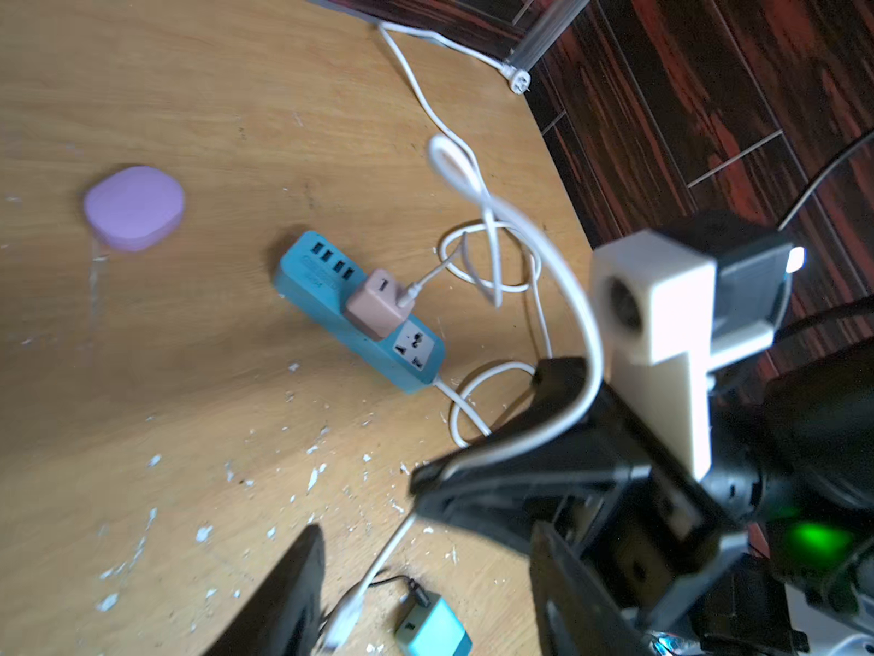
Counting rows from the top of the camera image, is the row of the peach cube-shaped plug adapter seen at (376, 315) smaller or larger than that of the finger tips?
smaller
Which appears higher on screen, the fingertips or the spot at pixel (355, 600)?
the fingertips
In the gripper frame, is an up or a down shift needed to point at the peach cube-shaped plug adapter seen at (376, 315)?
down
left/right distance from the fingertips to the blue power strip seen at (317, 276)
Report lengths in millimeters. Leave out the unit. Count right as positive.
-81
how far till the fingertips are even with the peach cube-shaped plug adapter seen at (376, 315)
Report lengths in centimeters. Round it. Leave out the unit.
19
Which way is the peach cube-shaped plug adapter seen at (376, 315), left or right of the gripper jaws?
left
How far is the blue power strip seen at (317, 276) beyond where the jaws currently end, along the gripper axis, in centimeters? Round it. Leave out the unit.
22
